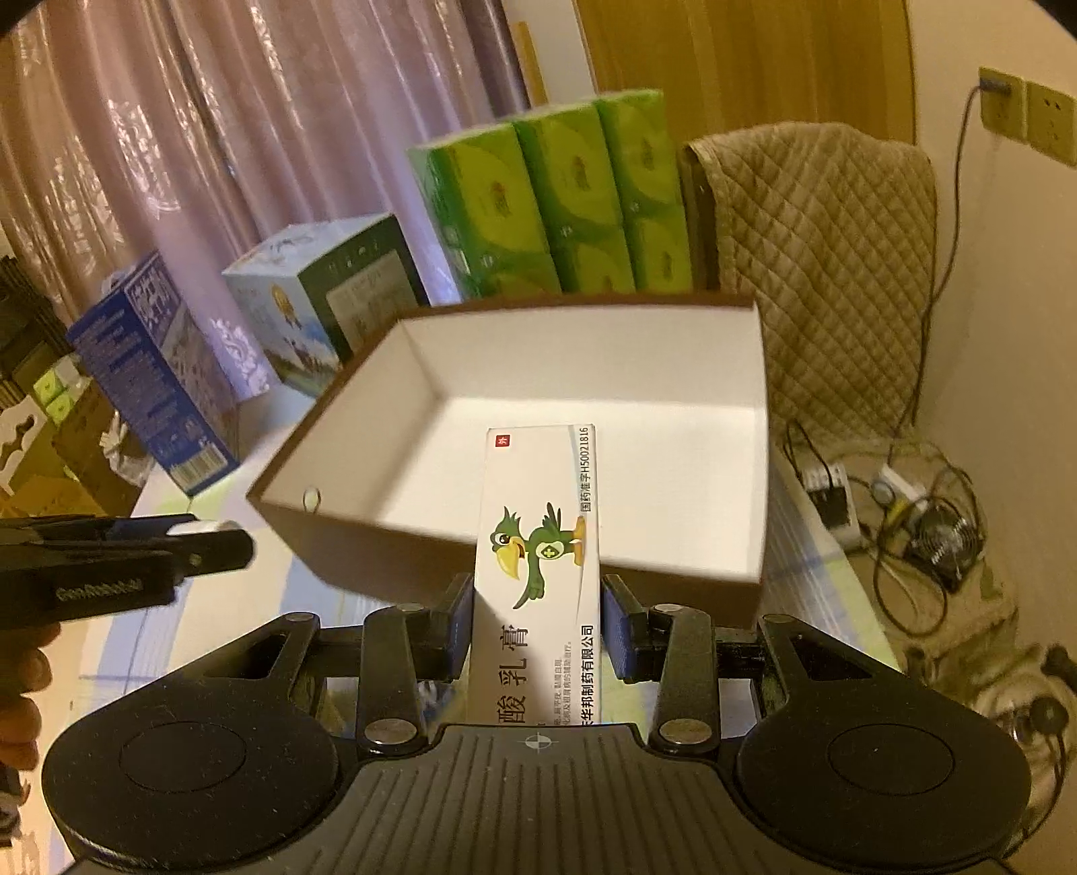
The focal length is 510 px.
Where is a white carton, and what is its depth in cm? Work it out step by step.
Position in the image: (536, 557)
Opposite edges: (474, 575), (598, 575)
Size in pixels = 598 - 474 = 124 px
Actual size ≈ 3.2 cm
Depth = focal length · actual size / size in pixels = 510 · 3.2 / 124 = 13.2 cm
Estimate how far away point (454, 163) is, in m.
0.360
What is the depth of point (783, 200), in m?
0.508
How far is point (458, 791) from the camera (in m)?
0.047
